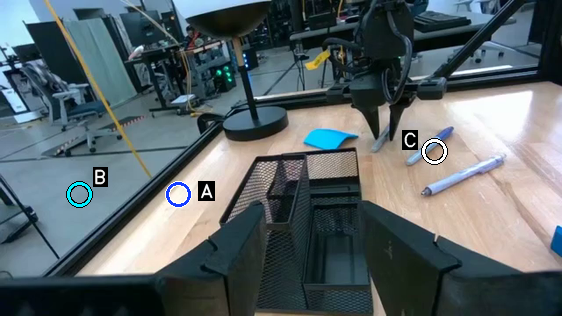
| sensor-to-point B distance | 2687 mm |
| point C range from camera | 441 mm |
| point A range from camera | 475 mm |
